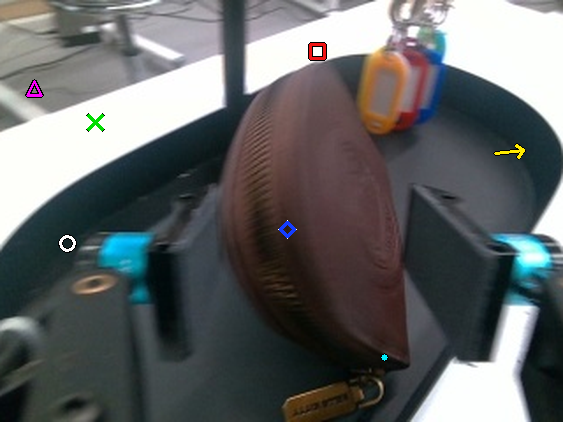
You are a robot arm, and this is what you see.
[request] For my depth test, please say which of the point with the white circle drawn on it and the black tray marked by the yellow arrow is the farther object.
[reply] The black tray marked by the yellow arrow
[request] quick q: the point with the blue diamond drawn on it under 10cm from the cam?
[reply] Yes
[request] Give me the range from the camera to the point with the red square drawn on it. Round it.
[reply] Approx. 33cm
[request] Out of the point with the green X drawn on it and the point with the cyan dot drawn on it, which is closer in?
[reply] The point with the cyan dot drawn on it
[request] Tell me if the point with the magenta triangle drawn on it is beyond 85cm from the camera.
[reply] Yes
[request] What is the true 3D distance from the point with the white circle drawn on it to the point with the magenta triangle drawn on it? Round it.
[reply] Approx. 164cm
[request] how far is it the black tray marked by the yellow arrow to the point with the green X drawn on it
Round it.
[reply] Approx. 27cm
